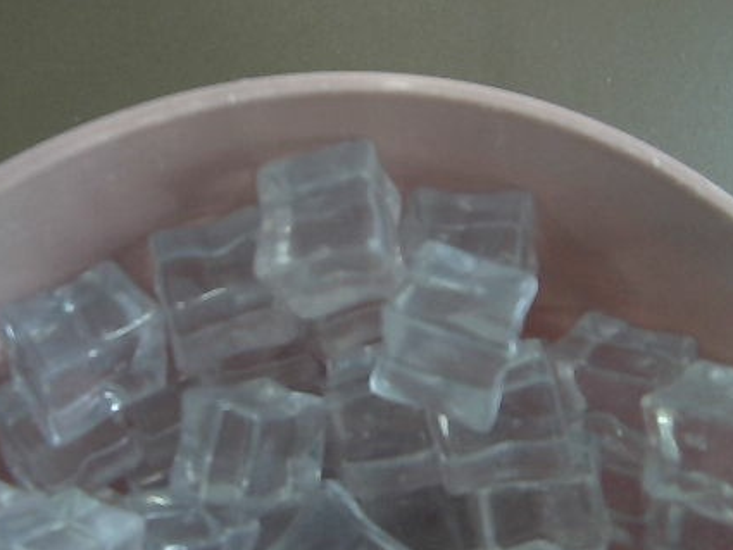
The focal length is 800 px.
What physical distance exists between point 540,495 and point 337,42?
0.450ft

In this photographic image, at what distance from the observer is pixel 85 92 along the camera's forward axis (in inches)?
8.41

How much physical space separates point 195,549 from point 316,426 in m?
0.033

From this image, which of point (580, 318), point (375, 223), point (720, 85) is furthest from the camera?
point (720, 85)

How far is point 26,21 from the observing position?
21.3 cm

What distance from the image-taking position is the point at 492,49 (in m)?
0.240

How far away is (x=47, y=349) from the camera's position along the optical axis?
0.464ft

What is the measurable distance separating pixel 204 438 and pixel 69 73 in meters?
0.114

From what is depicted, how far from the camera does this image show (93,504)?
155 millimetres

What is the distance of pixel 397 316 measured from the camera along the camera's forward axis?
142 millimetres

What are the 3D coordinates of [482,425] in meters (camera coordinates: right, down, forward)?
(0.022, 0.029, 0.157)

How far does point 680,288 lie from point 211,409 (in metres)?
0.095

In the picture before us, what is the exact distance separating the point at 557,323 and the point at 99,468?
0.332 feet

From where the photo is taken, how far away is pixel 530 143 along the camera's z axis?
14.2 centimetres

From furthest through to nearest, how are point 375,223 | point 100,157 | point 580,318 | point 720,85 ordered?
point 720,85
point 580,318
point 375,223
point 100,157

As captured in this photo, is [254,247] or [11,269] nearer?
[11,269]

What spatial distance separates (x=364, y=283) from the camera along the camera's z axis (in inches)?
5.72

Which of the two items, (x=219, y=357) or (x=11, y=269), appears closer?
(x=11, y=269)

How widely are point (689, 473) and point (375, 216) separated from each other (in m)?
0.076

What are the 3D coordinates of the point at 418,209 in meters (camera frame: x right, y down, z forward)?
(0.010, -0.013, 0.154)

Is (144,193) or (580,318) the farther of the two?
(580,318)

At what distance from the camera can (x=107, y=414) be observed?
0.499 feet

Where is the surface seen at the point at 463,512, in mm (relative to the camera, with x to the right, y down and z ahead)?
(19, 48, 165)
